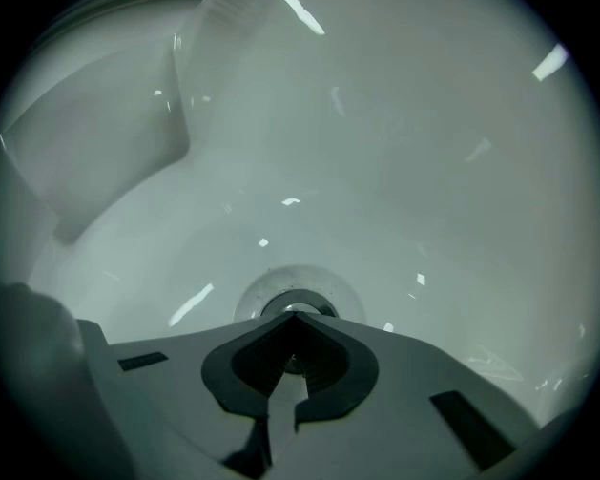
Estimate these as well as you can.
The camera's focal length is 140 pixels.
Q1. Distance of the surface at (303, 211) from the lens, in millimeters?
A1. About 297 mm.

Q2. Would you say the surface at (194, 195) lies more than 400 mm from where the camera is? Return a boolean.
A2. False

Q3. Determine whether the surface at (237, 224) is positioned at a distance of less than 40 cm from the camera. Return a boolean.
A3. True

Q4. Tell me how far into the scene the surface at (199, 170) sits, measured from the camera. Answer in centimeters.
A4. Looks like 27.1 cm.

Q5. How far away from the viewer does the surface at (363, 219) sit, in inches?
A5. Somewhere near 12.0 in.

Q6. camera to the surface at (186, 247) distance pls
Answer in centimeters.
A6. Approximately 24.6 cm.

